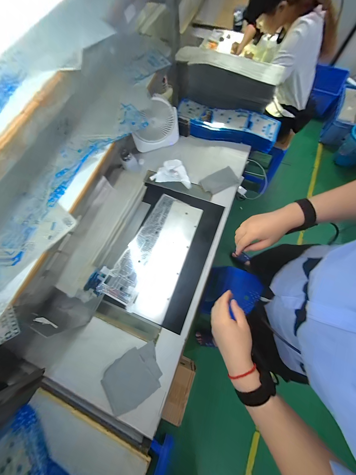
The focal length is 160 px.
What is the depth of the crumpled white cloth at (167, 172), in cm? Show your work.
Endpoints: (149, 177), (191, 186)
Physical span ≈ 17.4 cm
Span in pixels = √((191 − 149)² + (186 − 177)²) = 43 px
Depth = focal length × physical span ÷ span in pixels = 160 × 17.4 ÷ 43 = 64.7 cm
